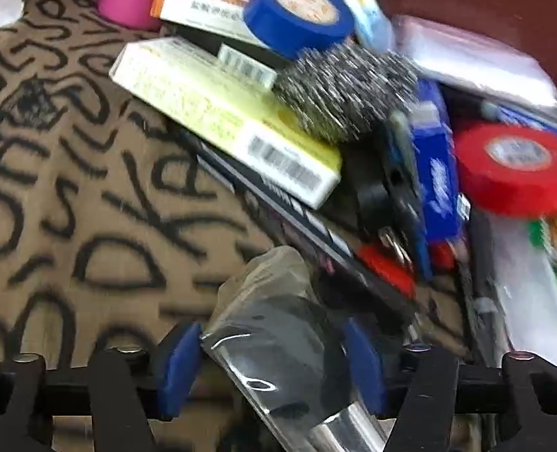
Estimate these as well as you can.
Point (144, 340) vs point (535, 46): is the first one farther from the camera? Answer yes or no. No
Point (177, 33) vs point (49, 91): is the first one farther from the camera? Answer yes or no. Yes
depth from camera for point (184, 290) Approx. 18.8 centimeters
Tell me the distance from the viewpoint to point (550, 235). Approx. 20.9 centimeters
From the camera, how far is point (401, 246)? Approx. 21.5 centimeters
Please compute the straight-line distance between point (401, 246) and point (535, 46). Approx. 22.8 centimeters
